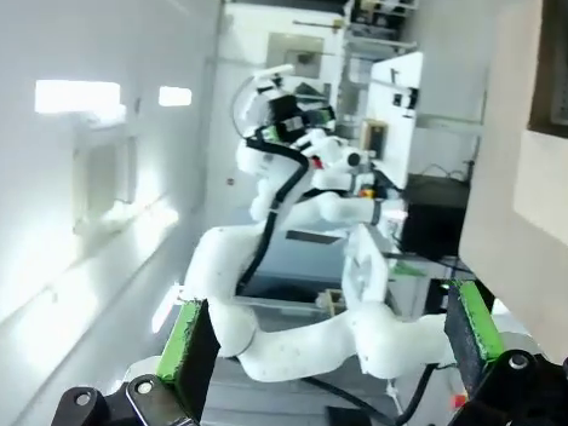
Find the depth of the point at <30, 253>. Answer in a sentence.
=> Looking through the camera, the point at <30, 253> is about 1.773 m away.
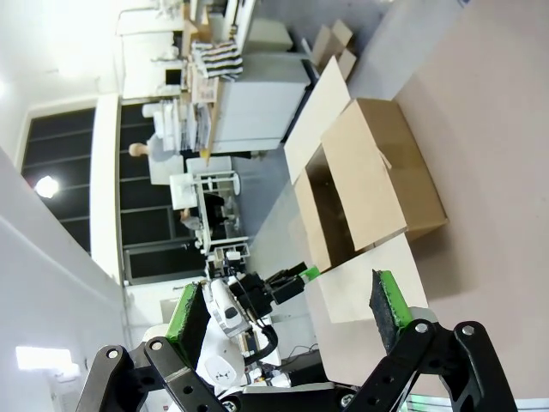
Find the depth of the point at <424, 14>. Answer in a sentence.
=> Looking through the camera, the point at <424, 14> is about 1.257 m away.
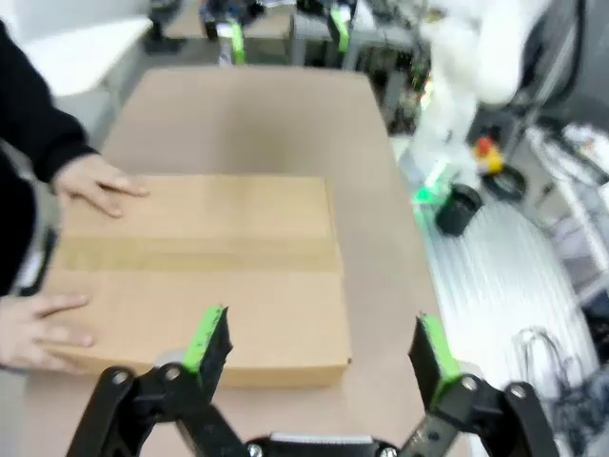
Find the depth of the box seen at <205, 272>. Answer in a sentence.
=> Looking through the camera, the box seen at <205, 272> is about 0.354 m away.
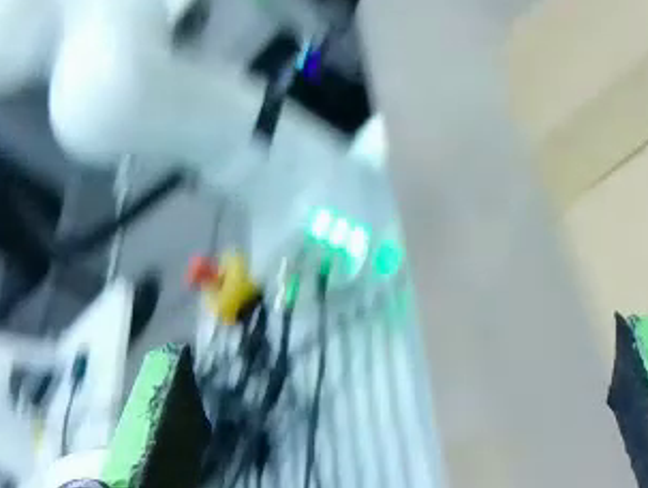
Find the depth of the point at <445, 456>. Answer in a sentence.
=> Looking through the camera, the point at <445, 456> is about 0.477 m away.
